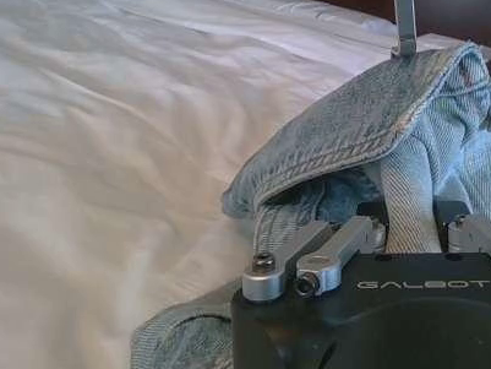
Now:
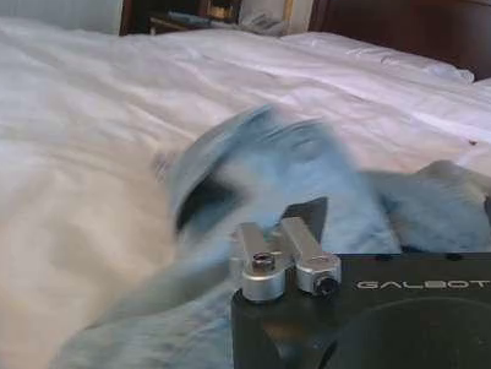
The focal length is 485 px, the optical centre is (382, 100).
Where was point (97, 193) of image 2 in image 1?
[28, 184]
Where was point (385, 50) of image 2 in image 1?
[319, 5]
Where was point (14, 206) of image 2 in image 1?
out of view
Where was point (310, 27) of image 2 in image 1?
out of view
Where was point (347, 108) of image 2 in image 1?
[291, 69]
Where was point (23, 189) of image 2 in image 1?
out of view
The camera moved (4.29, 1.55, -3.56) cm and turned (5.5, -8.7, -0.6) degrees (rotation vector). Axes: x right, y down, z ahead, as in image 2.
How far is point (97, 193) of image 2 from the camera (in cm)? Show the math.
Same point in image 1: (28, 184)
Lens distortion: small
Without the rotation = (28, 184) rotated by (-5.5, 8.7, 0.6) degrees = (124, 220)
Disparity in x = 124 - 97 = 27 px
Pixels from centre = 124 - 382 = -258 px
Depth = (focal length · move right - pixels from centre · move ahead) / disparity = (485 · 4.29 - (-258) · (-3.56)) / 27 = (2080.65 - 918.48) / 27 = 1162.17 / 27 = 43.0 cm
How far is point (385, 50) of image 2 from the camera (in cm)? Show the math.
Same point in image 1: (319, 5)
Lens distortion: small
Without the rotation = (319, 5) rotated by (-5.5, 8.7, 0.6) degrees = (394, 53)
Disparity in x = 394 - 385 = 9 px, too small to triangulate
Depth ≈ 213.6 cm
